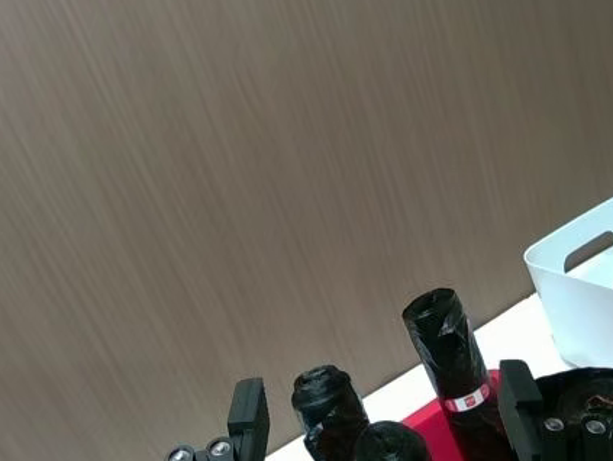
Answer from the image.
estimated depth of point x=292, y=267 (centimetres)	56.6
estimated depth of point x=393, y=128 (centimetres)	57.7
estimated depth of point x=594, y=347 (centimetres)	48.6
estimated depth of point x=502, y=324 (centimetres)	64.7
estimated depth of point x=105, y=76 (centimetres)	47.8
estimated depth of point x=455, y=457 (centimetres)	46.6
